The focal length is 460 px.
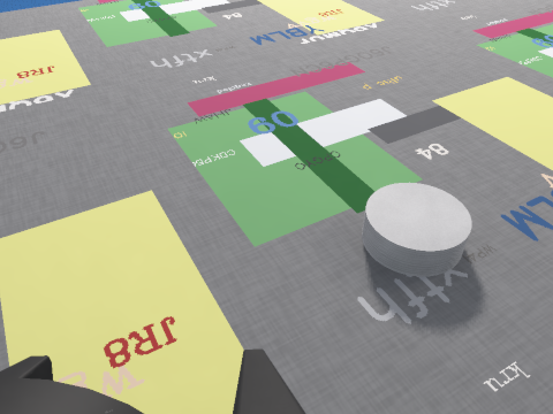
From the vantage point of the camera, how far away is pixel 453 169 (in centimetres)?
32.0

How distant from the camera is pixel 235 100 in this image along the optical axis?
0.400m

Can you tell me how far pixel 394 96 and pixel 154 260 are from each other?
0.259 metres

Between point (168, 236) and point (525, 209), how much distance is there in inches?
8.69

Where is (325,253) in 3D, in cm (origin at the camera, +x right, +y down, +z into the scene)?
(2.8, 2.6, 26.0)

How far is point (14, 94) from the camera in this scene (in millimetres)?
411

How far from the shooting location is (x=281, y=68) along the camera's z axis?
44.9 centimetres

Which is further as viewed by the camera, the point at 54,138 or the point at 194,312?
the point at 54,138

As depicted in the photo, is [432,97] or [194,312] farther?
[432,97]

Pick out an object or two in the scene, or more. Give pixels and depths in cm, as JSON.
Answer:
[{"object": "cap", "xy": [415, 229], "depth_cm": 24.6}]

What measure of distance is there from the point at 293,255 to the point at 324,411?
0.089m

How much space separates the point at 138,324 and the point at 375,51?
14.86 inches

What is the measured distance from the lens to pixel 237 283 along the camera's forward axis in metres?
0.244

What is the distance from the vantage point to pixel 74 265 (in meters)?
0.256

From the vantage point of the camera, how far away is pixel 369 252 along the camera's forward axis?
25.9 centimetres

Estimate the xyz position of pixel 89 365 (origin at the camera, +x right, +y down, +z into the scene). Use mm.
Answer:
(-84, 72, 209)

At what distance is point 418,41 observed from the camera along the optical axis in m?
0.499
